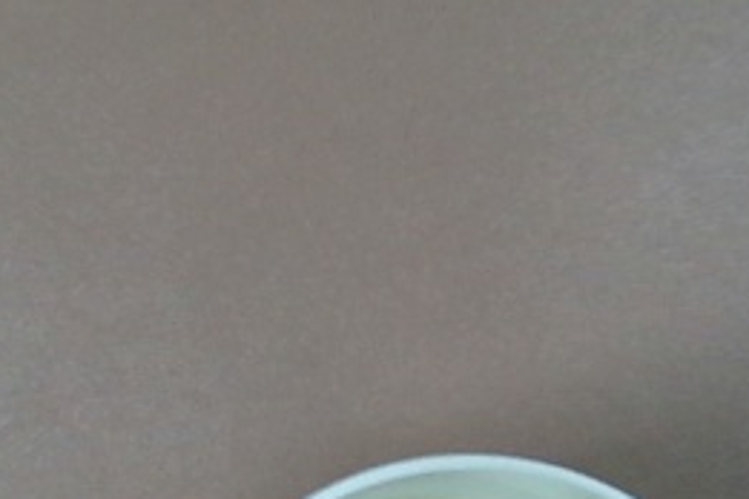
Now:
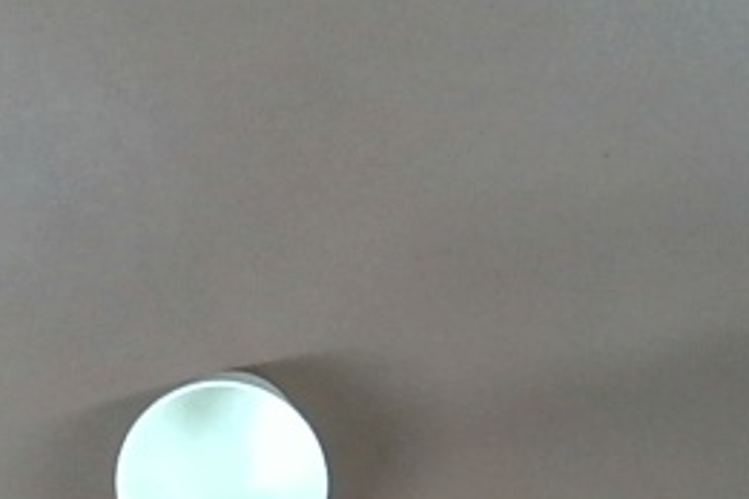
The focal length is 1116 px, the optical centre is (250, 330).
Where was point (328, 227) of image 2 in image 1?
[591, 177]
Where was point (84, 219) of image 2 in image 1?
[72, 187]
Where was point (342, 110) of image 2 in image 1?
out of view
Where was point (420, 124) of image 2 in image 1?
out of view
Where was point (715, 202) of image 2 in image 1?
out of view
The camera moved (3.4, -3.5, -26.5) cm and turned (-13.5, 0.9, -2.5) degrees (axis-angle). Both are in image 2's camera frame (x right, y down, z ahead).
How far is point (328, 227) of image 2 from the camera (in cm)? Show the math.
Match in image 1: (591, 177)
Lens distortion: small
Corrected for the turn = (591, 177) rotated by (13.5, -0.9, 2.5) degrees = (605, -88)
Disparity in y = -88 - 227 = -315 px
Pixels from centre = -88 - 330 = -418 px
Depth = (focal length * move down - pixels from centre * move ahead) / disparity = (1116 * (-3.5) - (-418) * (-26.5)) / (-315) = (-3906 - 11077) / (-315) = -14983 / (-315) = 47.6 cm
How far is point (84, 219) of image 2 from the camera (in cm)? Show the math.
Match in image 1: (72, 187)
Lens distortion: small
Corrected for the turn = (72, 187) rotated by (13.5, -0.9, 2.5) degrees = (55, -103)
Disparity in y = -103 - 219 = -322 px
Pixels from centre = -103 - 330 = -433 px
Depth = (focal length * move down - pixels from centre * move ahead) / disparity = (1116 * (-3.5) - (-433) * (-26.5)) / (-322) = (-3906 - 11474.5) / (-322) = -15380.5 / (-322) = 47.8 cm
